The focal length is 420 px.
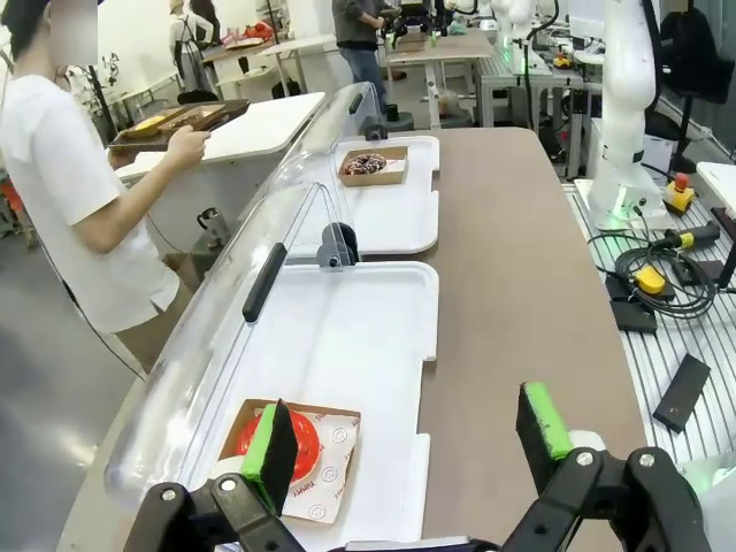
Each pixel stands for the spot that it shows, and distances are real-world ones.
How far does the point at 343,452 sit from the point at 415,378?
123 millimetres

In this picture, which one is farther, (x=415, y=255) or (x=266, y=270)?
(x=415, y=255)

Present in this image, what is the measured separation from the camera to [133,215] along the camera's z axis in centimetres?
64.4

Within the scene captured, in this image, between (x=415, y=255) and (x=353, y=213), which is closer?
(x=415, y=255)

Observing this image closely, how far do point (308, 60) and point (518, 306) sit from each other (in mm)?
3219

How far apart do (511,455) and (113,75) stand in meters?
4.177

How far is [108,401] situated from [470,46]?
257.4 cm

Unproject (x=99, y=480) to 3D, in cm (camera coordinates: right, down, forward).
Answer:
(-105.6, 78.5, 128.2)

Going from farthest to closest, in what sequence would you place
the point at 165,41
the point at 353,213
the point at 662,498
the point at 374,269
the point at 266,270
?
1. the point at 165,41
2. the point at 353,213
3. the point at 374,269
4. the point at 266,270
5. the point at 662,498

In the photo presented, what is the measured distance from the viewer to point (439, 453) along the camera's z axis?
415 mm

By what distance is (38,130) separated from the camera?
1.599 feet

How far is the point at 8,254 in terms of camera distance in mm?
2988

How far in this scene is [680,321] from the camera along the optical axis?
0.635 meters

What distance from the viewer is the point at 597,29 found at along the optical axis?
2192mm

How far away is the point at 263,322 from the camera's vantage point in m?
0.590

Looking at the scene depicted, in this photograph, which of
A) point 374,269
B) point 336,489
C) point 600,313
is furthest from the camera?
point 374,269

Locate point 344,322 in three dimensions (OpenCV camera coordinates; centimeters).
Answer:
(-3.0, 5.6, 57.1)

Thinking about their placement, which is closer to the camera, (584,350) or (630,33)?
(584,350)

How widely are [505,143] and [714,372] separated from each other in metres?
0.702

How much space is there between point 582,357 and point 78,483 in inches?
70.86

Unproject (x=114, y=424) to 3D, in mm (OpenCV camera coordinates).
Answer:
(-1078, 612, 1489)

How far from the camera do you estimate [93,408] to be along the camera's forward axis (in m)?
1.561

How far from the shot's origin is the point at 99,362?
70.27 inches
